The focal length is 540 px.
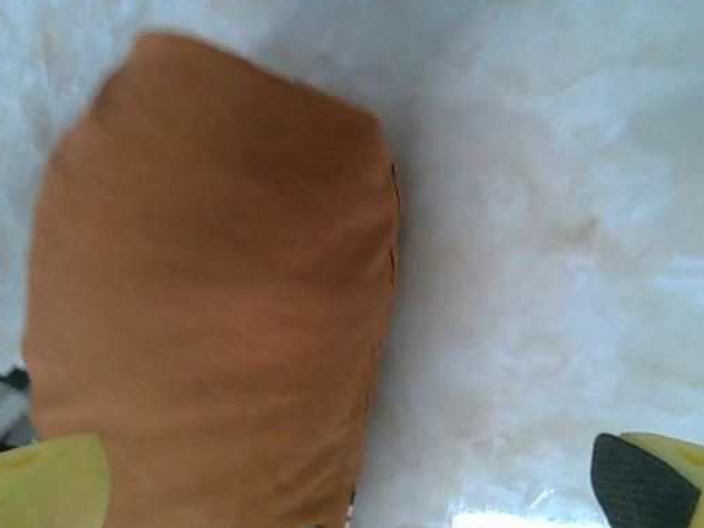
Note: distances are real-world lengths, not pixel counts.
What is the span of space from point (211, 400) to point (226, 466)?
0.073ft

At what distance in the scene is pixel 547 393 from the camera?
0.627ft

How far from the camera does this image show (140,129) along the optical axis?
0.148 meters

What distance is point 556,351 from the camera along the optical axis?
0.187 metres

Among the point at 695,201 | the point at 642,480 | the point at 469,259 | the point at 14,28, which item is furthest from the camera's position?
the point at 14,28

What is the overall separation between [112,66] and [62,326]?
0.235m

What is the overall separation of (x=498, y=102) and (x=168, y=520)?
0.175 m

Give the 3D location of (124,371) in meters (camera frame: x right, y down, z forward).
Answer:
(-0.066, 0.031, 0.158)

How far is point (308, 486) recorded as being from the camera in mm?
178

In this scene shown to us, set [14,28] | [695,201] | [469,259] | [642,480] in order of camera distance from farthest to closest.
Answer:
[14,28] > [469,259] > [695,201] > [642,480]

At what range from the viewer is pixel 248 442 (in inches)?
6.52

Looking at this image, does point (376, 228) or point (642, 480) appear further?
point (376, 228)

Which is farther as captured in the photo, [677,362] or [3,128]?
[3,128]

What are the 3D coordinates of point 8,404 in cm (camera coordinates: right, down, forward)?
(-10.8, 4.4, 17.0)

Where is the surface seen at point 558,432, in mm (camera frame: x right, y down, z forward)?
(73, 60, 191)

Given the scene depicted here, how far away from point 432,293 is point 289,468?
86 millimetres

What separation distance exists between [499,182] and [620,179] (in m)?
0.040

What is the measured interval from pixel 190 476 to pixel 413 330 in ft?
0.333

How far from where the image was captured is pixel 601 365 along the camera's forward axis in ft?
0.586

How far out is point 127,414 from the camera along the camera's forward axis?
0.525 ft

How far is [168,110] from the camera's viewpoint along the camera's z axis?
0.148 meters

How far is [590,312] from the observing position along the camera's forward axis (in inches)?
7.03
